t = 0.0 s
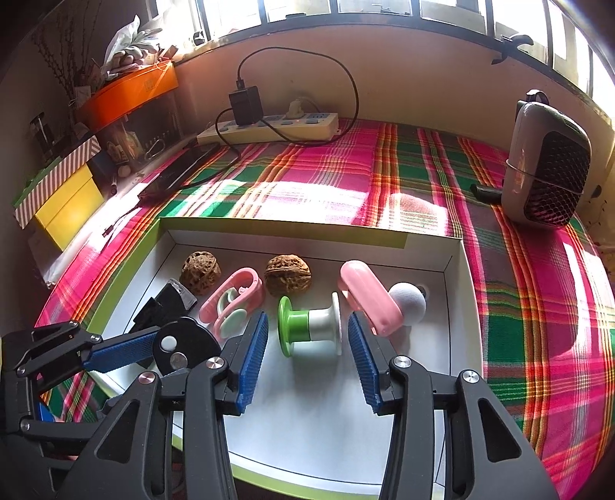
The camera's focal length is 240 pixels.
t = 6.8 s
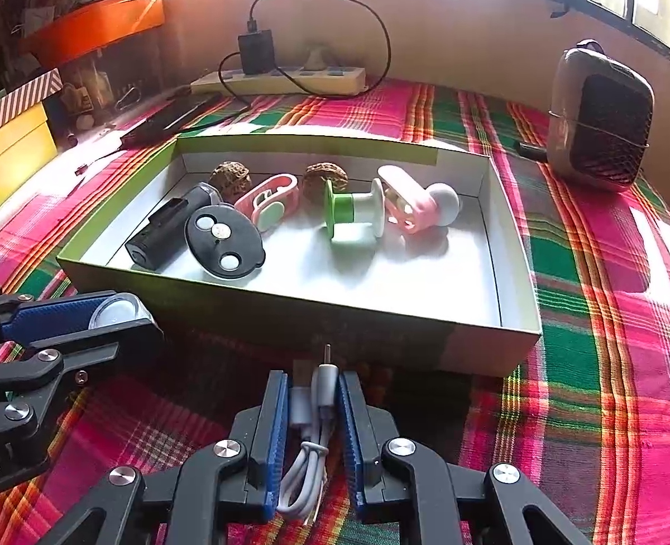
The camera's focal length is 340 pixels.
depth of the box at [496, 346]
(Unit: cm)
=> Approx. 12.2 cm.
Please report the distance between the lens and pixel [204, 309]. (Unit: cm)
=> Approx. 14.3 cm.
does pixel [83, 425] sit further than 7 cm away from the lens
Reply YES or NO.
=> YES.
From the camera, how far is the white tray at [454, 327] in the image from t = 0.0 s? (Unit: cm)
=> Approx. 11.9 cm.
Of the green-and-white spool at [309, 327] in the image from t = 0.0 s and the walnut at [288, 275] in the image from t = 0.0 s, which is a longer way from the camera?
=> The walnut.
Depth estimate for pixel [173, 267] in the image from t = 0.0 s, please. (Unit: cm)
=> Approx. 18.8 cm.
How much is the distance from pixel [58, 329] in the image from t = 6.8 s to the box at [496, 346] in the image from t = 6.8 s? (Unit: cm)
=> Approx. 17.8 cm.
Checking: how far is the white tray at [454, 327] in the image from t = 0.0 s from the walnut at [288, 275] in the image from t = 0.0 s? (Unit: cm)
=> Approx. 10.8 cm.
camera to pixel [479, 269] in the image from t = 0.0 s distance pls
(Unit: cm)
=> Approx. 15.1 cm.
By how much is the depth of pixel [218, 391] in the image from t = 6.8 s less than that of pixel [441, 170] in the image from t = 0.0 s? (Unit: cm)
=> 11.0 cm.
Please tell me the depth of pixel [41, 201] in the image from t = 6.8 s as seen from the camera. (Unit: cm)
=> Approx. 27.6 cm.
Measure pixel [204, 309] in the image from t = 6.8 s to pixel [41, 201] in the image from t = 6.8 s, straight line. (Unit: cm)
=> Approx. 31.7 cm.
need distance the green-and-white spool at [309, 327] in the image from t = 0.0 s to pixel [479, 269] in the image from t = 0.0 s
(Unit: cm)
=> Approx. 14.3 cm.
